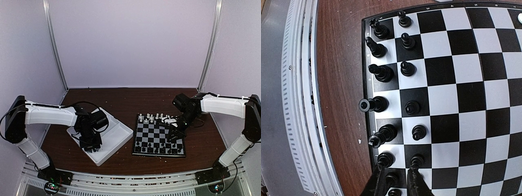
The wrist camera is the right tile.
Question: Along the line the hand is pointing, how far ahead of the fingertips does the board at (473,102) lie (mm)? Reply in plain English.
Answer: Measured along the approach axis, the fingertips are short of the board at (473,102) by 56 mm.

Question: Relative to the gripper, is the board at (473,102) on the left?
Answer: nope

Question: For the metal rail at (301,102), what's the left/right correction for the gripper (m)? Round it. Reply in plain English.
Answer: The side-to-side move that centers the gripper on the metal rail at (301,102) is 0.18 m left.

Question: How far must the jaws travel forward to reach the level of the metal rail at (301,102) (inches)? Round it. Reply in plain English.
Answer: The approach-axis offset between the TCP and the metal rail at (301,102) is 6 in.

